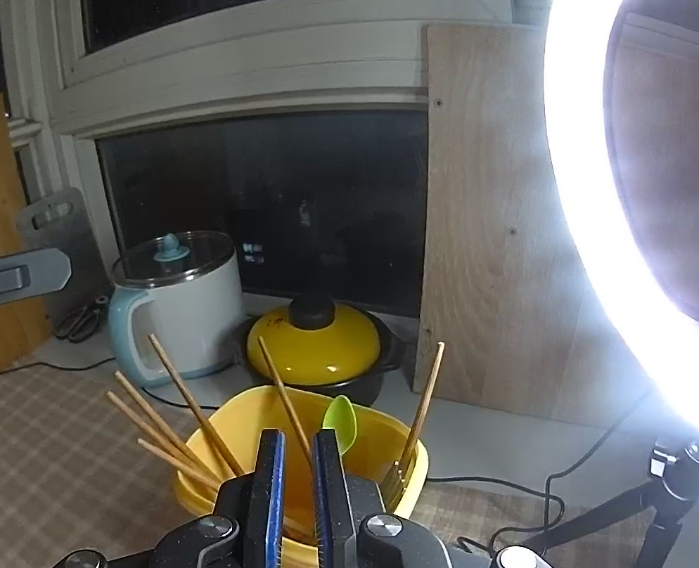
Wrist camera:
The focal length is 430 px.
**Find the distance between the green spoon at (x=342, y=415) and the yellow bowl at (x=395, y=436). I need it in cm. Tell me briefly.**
That's roughly 3.8 centimetres.

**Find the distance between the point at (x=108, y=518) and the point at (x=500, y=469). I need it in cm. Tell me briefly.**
That's roughly 40.0 centimetres.

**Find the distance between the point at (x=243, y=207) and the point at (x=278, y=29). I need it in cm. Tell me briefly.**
That's roughly 28.9 centimetres.

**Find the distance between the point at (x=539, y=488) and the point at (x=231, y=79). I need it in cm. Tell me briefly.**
That's roughly 58.5 centimetres.

